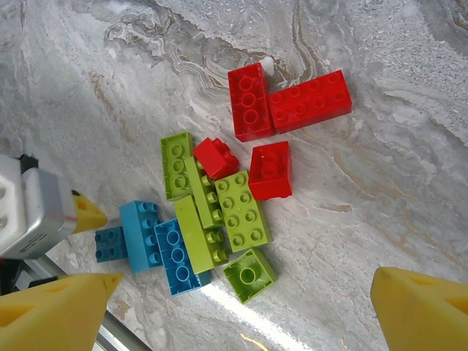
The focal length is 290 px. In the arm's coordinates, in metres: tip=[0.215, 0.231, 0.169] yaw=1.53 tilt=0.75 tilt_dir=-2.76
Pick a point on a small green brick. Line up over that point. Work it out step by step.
Small green brick: pixel (243, 213)
Going straight down, the gripper lands at: (303, 257)
Gap right in the picture ≈ -0.045 m
Gap up in the picture ≈ 0.037 m
Picture right, in the arm's axes = (cos(yaw), sin(yaw)) = (cos(1.53), sin(1.53)) = (0.041, 0.999)
Picture up, in the arm's axes = (-sin(yaw), cos(yaw)) = (-0.999, 0.041)
Move = gap right · picture right + gap up · picture up = -0.045 · (0.041, 0.999) + 0.037 · (-0.999, 0.041) = (-0.039, -0.043) m
Goal = tip + move = (0.215, 0.231) + (-0.039, -0.043) = (0.176, 0.188) m
Distance to move = √((-0.039)² + (-0.043)²) = 0.058 m
Lined up already (within 0.02 m)? 0.058 ≥ 0.02, so no
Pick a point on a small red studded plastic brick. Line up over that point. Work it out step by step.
Small red studded plastic brick: pixel (270, 175)
Going straight down, the gripper lands at: (303, 257)
Gap right in the picture ≈ -0.018 m
Gap up in the picture ≈ 0.065 m
Picture right, in the arm's axes = (cos(yaw), sin(yaw)) = (cos(1.53), sin(1.53)) = (0.041, 0.999)
Picture up, in the arm's axes = (-sin(yaw), cos(yaw)) = (-0.999, 0.041)
Move = gap right · picture right + gap up · picture up = -0.018 · (0.041, 0.999) + 0.065 · (-0.999, 0.041) = (-0.066, -0.015) m
Goal = tip + move = (0.215, 0.231) + (-0.066, -0.015) = (0.149, 0.216) m
Distance to move = √((-0.066)² + (-0.015)²) = 0.068 m
Lined up already (within 0.02 m)? 0.068 ≥ 0.02, so no
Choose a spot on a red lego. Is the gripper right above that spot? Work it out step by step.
Red lego: pixel (320, 99)
Going straight down, the gripper lands at: (303, 257)
Gap right in the picture ≈ 0.026 m
Gap up in the picture ≈ 0.125 m
Picture right, in the arm's axes = (cos(yaw), sin(yaw)) = (cos(1.53), sin(1.53)) = (0.041, 0.999)
Picture up, in the arm's axes = (-sin(yaw), cos(yaw)) = (-0.999, 0.041)
Move = gap right · picture right + gap up · picture up = 0.026 · (0.041, 0.999) + 0.125 · (-0.999, 0.041) = (-0.124, 0.031) m
Goal = tip + move = (0.215, 0.231) + (-0.124, 0.031) = (0.091, 0.262) m
Distance to move = √((-0.124)² + 0.031²) = 0.128 m
Lined up (within 0.02 m)? 0.128 ≥ 0.02, so no
